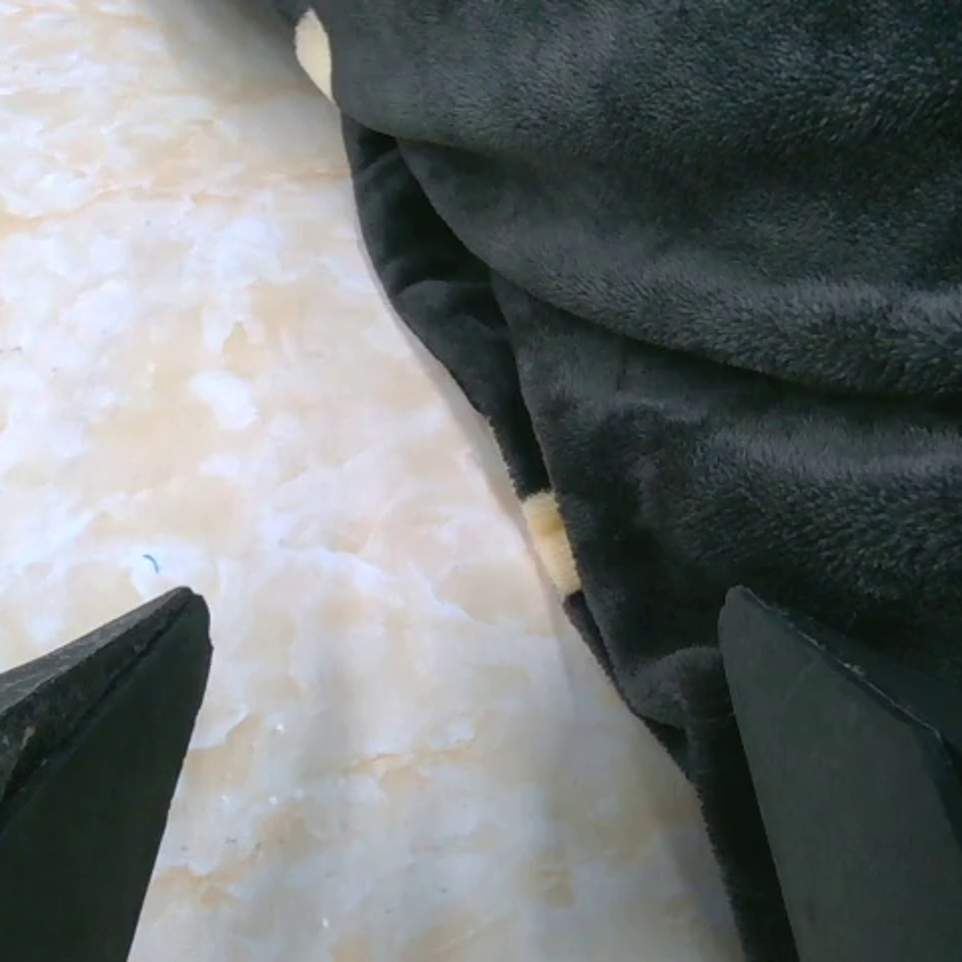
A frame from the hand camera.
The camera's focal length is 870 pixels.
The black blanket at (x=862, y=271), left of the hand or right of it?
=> For the black blanket, it's right.
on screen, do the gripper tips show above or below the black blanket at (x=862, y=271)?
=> The gripper tips appear below the black blanket at (x=862, y=271) in the frame.
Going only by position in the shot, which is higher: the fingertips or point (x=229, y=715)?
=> In the shot, the fingertips appear higher than point (x=229, y=715).
